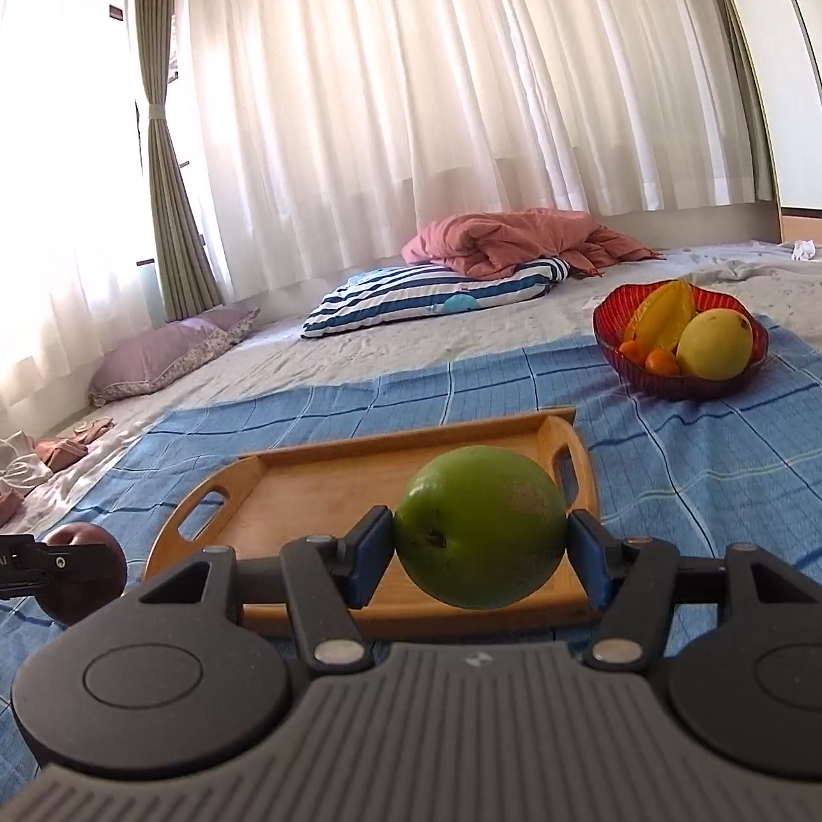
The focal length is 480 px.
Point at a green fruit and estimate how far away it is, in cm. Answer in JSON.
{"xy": [480, 522], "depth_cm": 11.7}
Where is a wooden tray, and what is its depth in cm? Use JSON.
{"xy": [289, 494], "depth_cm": 44.1}
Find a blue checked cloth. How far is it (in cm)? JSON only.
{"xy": [817, 467], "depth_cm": 31.4}
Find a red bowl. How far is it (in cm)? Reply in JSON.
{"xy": [619, 306], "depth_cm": 59.6}
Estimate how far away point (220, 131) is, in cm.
147.8
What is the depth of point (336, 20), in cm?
133.6
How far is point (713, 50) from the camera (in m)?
1.328
